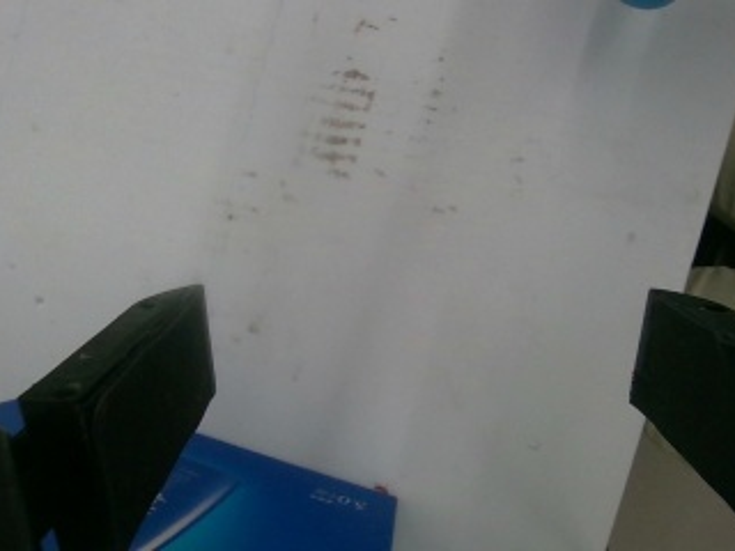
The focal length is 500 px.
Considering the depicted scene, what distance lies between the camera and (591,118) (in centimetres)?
31.1

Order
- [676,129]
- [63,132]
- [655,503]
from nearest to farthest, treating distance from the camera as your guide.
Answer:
[676,129] < [63,132] < [655,503]

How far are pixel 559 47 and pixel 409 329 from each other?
0.666 feet

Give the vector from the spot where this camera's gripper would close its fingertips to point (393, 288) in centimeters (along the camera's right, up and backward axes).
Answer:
(0.6, -0.2, -20.8)

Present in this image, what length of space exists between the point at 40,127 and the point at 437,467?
35.3 cm

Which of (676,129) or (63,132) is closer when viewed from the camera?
(676,129)

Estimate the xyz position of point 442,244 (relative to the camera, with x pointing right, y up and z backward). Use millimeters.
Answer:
(48, 20, -318)

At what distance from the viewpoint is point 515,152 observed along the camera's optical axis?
12.39 inches

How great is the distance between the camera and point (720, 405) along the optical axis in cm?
7.4

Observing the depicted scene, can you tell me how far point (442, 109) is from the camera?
319 mm

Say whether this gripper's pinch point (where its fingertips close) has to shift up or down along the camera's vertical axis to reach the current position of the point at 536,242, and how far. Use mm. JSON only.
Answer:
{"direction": "up", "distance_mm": 27}

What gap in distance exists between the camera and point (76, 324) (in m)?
0.338

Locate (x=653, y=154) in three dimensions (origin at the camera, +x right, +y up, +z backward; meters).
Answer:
(0.178, 0.075, -0.307)

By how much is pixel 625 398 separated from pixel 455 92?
22.0 centimetres

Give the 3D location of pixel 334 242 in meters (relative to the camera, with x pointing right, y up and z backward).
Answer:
(-0.021, 0.022, -0.324)

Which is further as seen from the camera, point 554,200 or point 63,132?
point 63,132

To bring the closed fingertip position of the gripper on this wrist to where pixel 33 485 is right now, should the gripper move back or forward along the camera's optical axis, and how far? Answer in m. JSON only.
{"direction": "back", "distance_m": 0.049}

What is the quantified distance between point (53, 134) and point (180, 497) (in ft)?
0.848

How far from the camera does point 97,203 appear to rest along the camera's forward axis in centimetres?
33.8

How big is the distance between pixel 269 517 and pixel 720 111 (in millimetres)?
354

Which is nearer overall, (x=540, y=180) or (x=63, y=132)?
(x=540, y=180)

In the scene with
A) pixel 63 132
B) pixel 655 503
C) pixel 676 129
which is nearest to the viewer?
pixel 676 129

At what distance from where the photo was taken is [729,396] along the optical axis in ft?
0.237

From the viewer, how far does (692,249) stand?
0.304 metres

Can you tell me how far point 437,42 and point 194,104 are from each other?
0.547 feet

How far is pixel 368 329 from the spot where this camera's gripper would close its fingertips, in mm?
211

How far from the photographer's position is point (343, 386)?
12.68 inches
